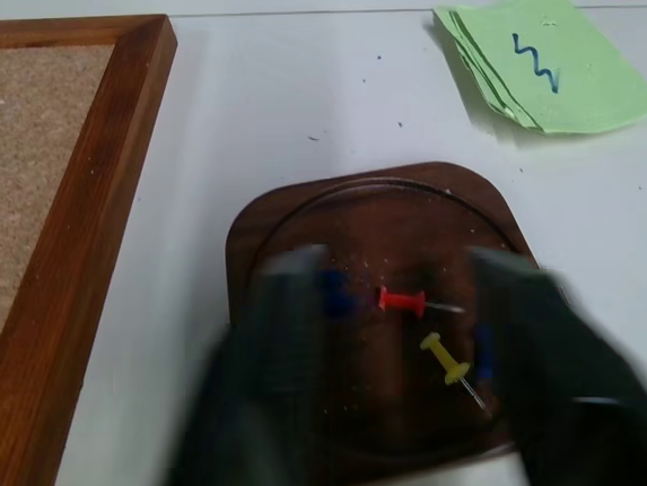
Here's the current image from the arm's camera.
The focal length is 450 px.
From the camera, how far is point (50,249), in centimeters?
13.8 cm
From the camera, how far is the tray located at (307,233), in centimeters?
14.4 cm
From the camera, how far is point (526,140), in centimeters?
17.6 cm
From the camera, how far is point (26,190), in centimeters?
15.3 cm
